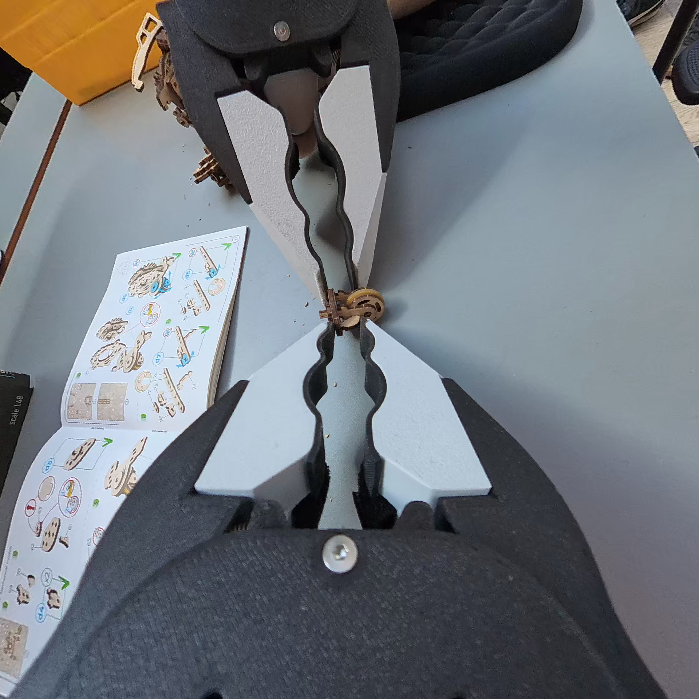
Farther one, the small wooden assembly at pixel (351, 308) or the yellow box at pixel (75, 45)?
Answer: yellow box
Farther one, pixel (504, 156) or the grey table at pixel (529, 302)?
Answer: pixel (504, 156)
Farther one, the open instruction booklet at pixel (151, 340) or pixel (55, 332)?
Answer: pixel (55, 332)
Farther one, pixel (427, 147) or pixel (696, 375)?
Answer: pixel (427, 147)
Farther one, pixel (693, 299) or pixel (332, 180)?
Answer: pixel (332, 180)
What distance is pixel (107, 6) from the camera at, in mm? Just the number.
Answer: 306
